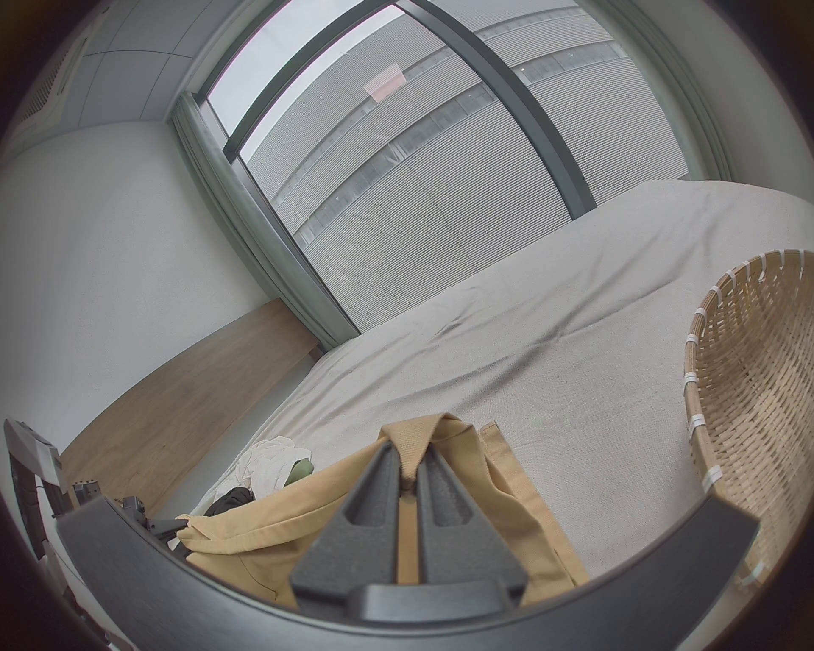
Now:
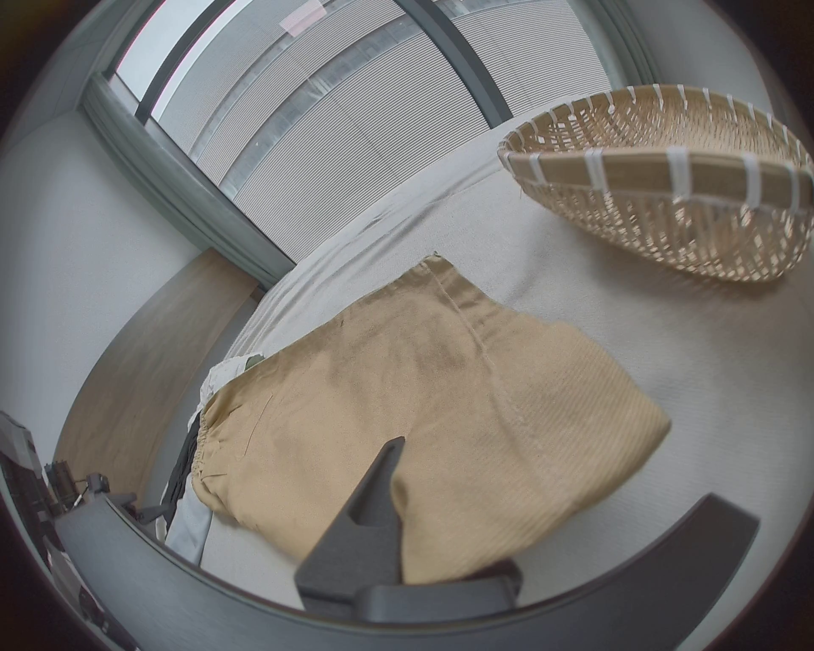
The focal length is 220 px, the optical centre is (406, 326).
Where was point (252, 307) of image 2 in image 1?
[307, 367]
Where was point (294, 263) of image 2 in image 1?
[357, 332]
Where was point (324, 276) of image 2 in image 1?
[392, 386]
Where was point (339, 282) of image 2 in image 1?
[413, 416]
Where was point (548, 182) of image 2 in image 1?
moved
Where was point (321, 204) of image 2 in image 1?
[392, 278]
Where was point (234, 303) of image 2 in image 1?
[290, 359]
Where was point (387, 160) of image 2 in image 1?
[464, 242]
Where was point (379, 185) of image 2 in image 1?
[453, 267]
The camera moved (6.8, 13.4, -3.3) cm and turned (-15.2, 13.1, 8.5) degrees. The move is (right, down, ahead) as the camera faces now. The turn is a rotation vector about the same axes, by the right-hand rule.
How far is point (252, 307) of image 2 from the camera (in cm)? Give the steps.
Same point in image 1: (307, 367)
Lens distortion: too large to triangulate
Depth: about 117.5 cm
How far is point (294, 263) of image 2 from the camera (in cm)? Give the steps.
Same point in image 1: (357, 332)
Lens distortion: too large to triangulate
Depth: about 119.8 cm
